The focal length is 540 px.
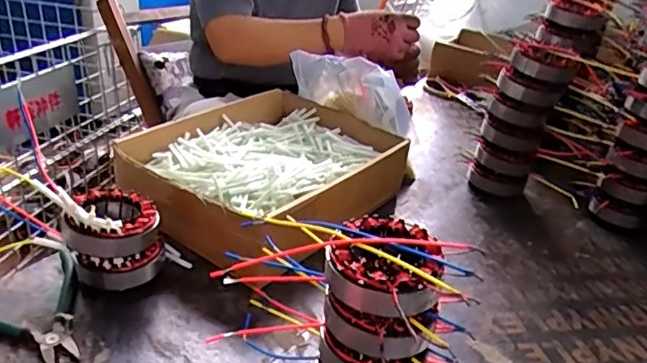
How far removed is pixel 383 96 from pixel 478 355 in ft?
1.333

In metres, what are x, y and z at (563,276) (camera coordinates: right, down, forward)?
(0.291, 0.115, 0.655)

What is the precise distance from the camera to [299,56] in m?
0.801

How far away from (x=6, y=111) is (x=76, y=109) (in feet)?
1.269

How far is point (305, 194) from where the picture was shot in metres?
0.584

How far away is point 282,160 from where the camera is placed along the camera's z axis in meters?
0.662

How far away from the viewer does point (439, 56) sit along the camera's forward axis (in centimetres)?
138.5

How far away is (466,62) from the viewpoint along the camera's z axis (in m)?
1.391

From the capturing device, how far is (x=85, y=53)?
4.230ft

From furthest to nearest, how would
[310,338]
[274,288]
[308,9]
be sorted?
[308,9], [274,288], [310,338]

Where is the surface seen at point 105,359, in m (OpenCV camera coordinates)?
(-0.190, 0.155, 0.471)

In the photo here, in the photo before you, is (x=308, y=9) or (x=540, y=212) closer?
(x=540, y=212)

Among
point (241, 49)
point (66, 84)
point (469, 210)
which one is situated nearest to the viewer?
point (469, 210)

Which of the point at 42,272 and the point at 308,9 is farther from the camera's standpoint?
the point at 308,9

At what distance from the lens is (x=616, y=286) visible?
2.128 ft

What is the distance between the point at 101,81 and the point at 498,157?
100.1 centimetres

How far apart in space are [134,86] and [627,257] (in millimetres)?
1145

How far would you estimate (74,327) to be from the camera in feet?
1.624

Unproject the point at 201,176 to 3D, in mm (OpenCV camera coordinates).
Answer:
(-139, -5, 614)

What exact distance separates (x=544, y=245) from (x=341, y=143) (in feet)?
1.011

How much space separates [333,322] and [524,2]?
1349 millimetres

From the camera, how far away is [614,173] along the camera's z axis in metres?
0.758

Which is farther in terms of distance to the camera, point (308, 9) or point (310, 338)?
point (308, 9)
